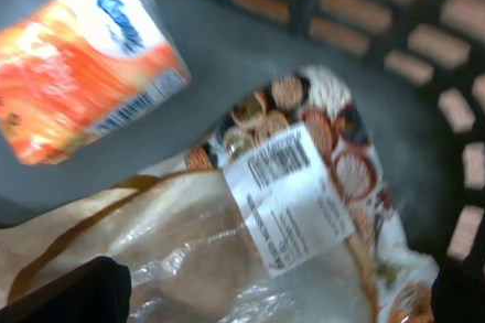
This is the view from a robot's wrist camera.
Would lifting the packet at <73, 72> straight up in the picture leave it on the right side of the image? Answer: No.
Suppose two copies of the packet at <73, 72> slid sideways at the same speed in opposite directions. Which way, left or right, is the one that exits the photo first going? Answer: Left.
